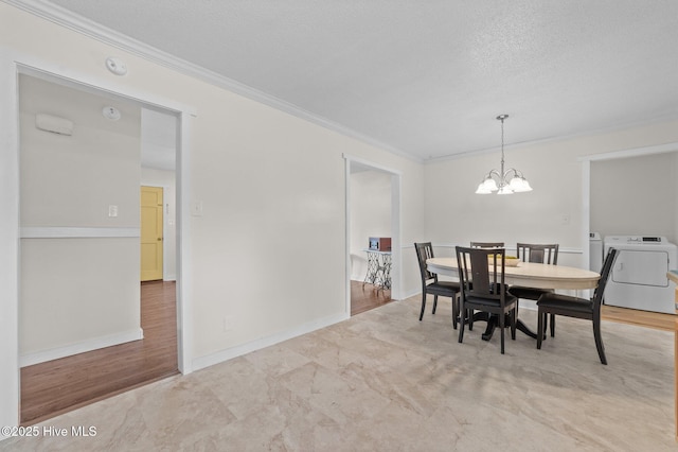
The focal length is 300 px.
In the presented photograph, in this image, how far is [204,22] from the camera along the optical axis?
182 centimetres

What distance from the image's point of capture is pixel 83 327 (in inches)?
107

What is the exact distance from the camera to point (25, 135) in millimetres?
2422

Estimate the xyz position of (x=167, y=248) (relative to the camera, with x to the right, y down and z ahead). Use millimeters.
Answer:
(-3663, 488, 6328)

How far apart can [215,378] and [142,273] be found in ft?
15.9

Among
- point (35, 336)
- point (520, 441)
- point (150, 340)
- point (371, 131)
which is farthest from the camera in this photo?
point (371, 131)

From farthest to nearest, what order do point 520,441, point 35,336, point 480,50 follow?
point 35,336 > point 480,50 > point 520,441

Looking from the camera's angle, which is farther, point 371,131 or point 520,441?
point 371,131

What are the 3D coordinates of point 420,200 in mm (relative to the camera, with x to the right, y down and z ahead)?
(1431, -458, 5219)

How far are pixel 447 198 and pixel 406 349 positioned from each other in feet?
10.1

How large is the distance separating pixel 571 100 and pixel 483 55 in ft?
4.64

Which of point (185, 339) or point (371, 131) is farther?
point (371, 131)

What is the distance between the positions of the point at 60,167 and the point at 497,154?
529 centimetres

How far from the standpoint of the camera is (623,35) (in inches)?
74.7

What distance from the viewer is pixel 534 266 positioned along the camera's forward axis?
3.05 meters

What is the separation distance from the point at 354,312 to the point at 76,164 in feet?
11.0

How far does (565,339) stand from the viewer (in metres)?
2.95

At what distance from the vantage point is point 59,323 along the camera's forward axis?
259 centimetres

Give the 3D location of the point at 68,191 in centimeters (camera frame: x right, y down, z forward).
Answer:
(-245, -31, 267)

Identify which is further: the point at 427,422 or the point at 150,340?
the point at 150,340

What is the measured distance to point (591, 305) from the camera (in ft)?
8.19

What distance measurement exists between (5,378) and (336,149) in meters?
3.20

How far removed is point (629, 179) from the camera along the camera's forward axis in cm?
459
